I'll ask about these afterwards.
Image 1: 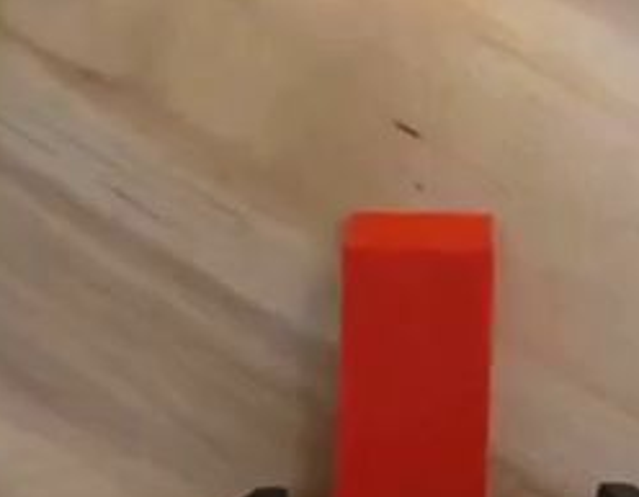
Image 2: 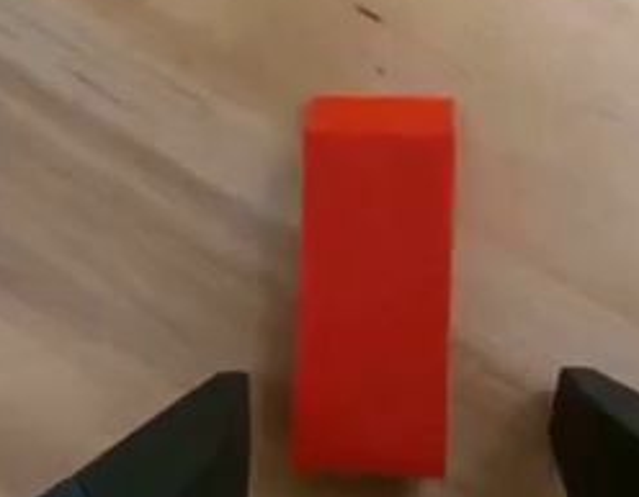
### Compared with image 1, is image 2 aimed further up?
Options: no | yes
no

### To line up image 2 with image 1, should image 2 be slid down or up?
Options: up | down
down

